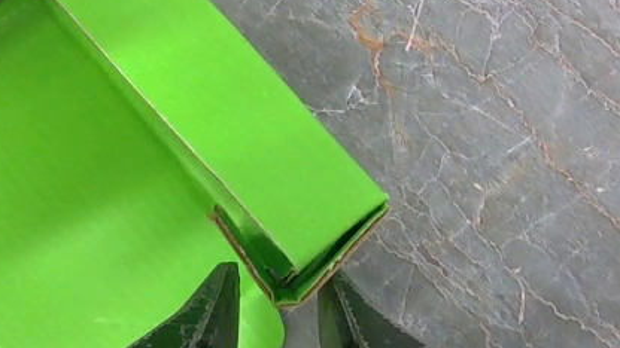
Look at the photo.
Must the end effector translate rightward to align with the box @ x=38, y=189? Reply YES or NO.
NO

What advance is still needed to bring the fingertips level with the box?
Approximately 4.2 centimetres

